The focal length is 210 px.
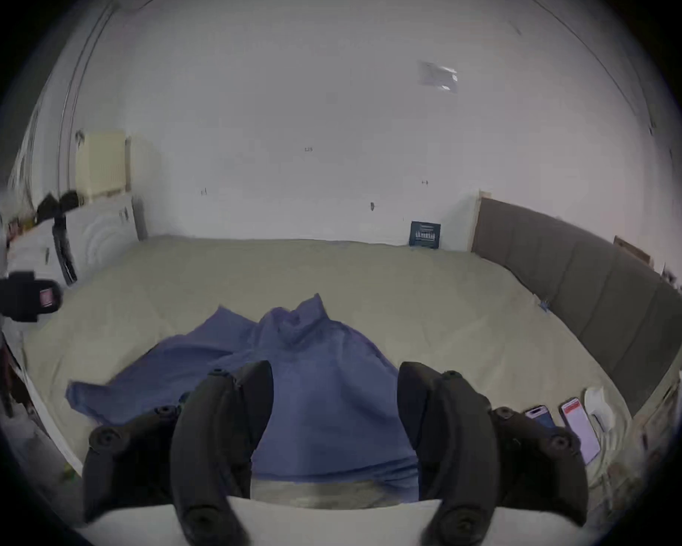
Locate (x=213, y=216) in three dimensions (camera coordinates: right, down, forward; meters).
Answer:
(-0.757, -0.332, 1.082)

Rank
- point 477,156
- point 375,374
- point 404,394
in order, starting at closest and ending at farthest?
point 404,394, point 375,374, point 477,156

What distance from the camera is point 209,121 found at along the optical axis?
0.840 meters

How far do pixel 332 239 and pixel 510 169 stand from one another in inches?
45.80

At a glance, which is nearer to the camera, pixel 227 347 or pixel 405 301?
pixel 227 347

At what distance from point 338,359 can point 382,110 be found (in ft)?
3.586

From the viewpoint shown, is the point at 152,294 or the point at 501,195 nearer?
the point at 152,294

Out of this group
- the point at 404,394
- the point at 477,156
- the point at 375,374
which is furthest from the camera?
the point at 477,156

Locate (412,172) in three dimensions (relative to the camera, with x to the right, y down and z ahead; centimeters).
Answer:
(37.0, -51.7, 97.1)

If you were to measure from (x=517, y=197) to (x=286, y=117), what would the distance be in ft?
4.634

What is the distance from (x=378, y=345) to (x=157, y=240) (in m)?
1.396

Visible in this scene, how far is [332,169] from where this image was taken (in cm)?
97.8

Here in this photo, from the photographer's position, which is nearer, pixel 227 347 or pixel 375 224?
pixel 227 347

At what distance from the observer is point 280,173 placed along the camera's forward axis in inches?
38.81

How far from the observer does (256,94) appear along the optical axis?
793mm

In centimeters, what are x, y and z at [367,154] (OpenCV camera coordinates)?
(13.2, -58.9, 94.1)

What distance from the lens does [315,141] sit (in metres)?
0.917

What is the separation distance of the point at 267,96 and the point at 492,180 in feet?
4.308

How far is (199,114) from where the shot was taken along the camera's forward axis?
2.662ft

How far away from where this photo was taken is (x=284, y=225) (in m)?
1.094

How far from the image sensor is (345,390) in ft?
0.960

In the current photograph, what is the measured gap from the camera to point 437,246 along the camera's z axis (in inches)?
44.33

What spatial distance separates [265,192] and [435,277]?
3.004 ft
